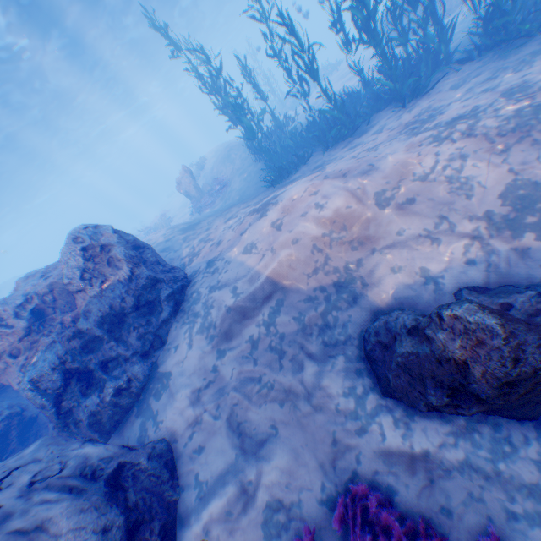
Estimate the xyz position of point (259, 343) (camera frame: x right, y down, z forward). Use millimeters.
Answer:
(-195, 1348, 4988)

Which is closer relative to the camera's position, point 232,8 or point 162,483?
point 162,483

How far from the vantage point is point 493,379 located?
7.67 feet

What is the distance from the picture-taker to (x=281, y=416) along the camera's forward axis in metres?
4.27

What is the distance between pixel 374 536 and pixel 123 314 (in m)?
5.95

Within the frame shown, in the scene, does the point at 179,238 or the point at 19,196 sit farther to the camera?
the point at 19,196

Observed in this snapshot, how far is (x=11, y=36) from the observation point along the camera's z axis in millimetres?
14023

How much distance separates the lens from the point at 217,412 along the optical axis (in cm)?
465

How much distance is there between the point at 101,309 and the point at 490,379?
22.3ft

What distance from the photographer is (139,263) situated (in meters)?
6.65

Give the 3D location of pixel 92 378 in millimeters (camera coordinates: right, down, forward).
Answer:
(-3734, 2261, 5676)

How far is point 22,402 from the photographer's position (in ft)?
25.2

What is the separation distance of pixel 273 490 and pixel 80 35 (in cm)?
2661

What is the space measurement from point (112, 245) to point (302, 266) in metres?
4.77

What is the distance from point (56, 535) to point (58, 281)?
573cm

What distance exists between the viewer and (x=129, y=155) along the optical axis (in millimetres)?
72875

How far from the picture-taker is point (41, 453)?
13.9ft

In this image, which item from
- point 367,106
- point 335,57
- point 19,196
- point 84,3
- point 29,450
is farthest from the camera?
point 335,57

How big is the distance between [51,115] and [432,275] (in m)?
32.4

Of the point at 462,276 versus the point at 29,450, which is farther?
the point at 29,450

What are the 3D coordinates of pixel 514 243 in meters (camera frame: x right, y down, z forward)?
(3.61, -0.39, 4.01)

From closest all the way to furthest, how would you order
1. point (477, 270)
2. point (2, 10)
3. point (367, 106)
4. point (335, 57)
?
point (477, 270) < point (367, 106) < point (2, 10) < point (335, 57)

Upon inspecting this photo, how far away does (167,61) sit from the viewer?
113 feet
